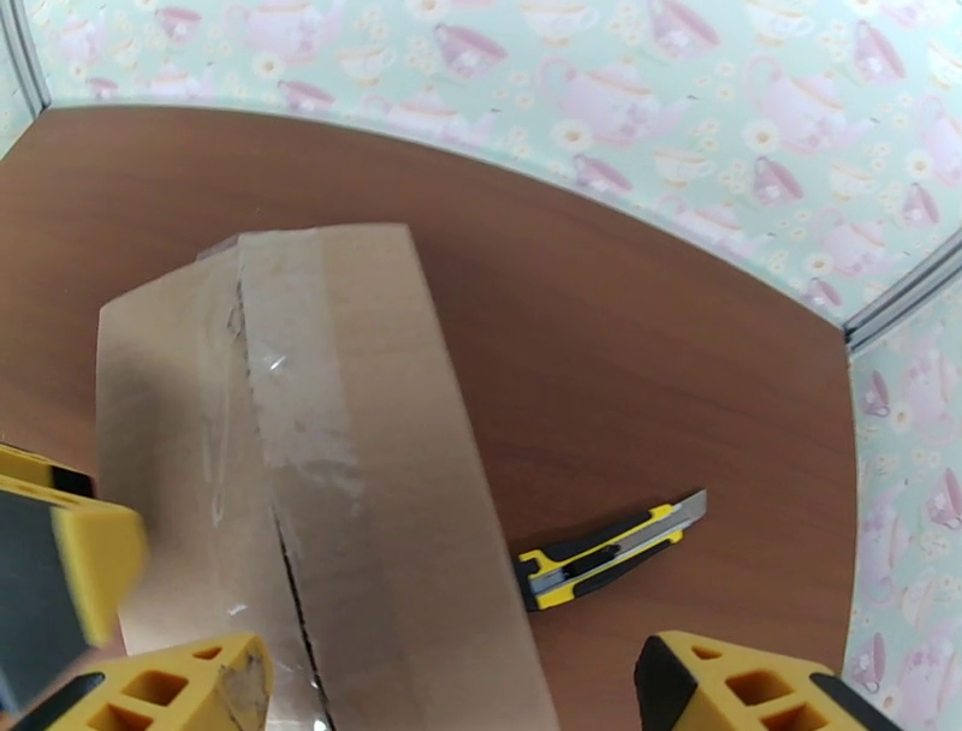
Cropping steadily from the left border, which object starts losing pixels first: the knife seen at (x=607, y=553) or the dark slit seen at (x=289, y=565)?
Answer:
the dark slit
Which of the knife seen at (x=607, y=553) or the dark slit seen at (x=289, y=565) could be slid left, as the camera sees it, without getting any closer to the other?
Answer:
the dark slit
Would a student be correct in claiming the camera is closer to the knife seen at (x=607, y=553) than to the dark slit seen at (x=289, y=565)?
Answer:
no
